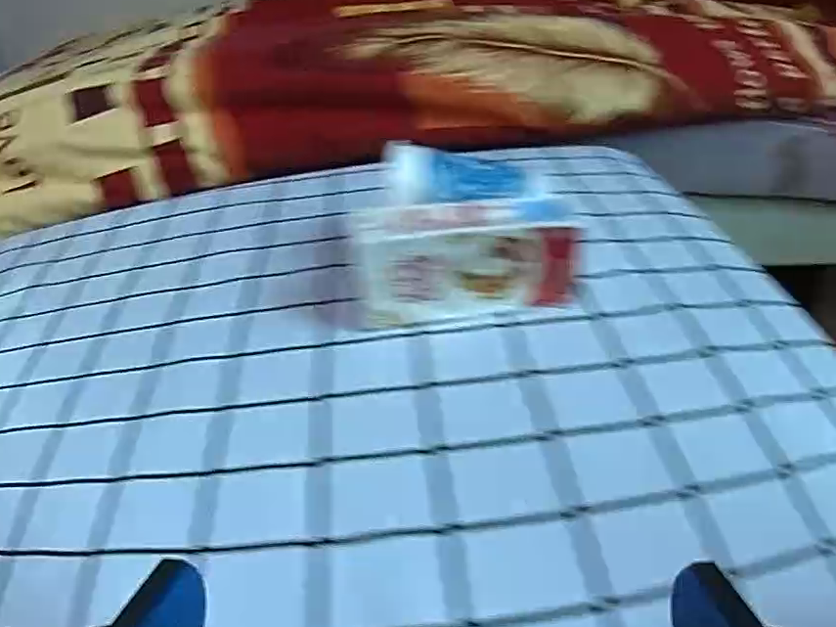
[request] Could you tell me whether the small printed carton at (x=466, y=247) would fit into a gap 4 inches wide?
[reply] yes
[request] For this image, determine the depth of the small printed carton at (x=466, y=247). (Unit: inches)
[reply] 10.8 inches
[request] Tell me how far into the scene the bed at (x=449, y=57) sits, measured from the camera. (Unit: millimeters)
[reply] 483 millimeters
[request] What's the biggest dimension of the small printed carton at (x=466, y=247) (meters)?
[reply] 0.108 meters
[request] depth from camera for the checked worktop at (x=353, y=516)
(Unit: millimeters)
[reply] 212 millimeters
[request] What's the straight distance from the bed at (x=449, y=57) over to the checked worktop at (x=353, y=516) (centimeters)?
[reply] 45.0 centimeters
